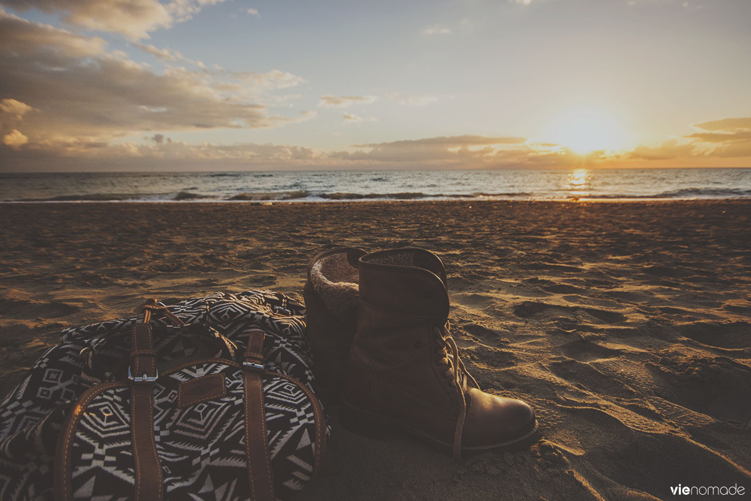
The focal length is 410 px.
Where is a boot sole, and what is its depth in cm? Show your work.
Position in the image: (392, 424)
Edges: (339, 418), (536, 441)
Size in the image = sqrt((536 - 339)^2 + (441 - 418)^2) = 198 px
Physical size ≈ 26.6 cm
Depth = focal length * physical size / size in the image = 410 * 26.6 / 198 = 55.1 cm
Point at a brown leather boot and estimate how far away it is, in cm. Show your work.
Position in the image: (420, 362)
Edges: (360, 259), (475, 451)
Size in the image = sqrt((475 - 360)^2 + (451 - 259)^2) = 224 px
Physical size ≈ 28.4 cm
Depth = focal length * physical size / size in the image = 410 * 28.4 / 224 = 52.0 cm
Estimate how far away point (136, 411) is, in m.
0.442
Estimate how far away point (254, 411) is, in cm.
45.7
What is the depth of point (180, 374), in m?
0.497
